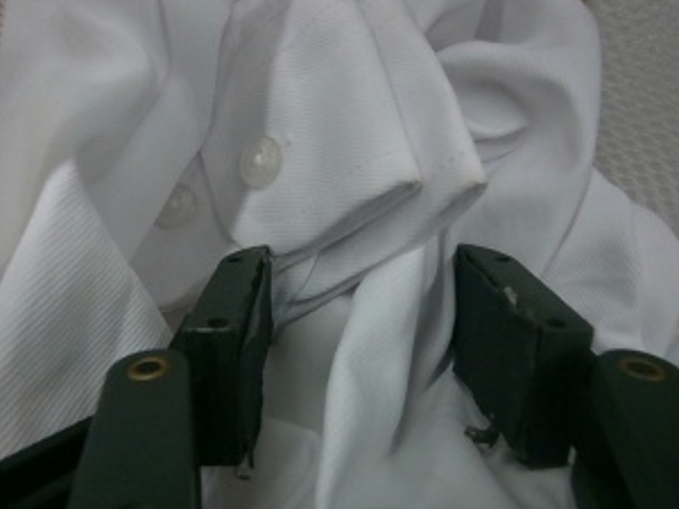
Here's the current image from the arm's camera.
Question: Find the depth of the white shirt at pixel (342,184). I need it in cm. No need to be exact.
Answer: Approximately 9 cm

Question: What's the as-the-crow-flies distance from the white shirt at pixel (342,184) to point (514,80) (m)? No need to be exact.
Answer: Approximately 0.04 m

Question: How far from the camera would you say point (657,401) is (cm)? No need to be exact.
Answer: Approximately 6 cm

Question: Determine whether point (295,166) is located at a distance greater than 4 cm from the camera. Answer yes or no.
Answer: Yes

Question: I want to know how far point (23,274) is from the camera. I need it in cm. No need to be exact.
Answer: Approximately 7 cm

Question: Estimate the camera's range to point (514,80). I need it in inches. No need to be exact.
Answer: Approximately 4 in

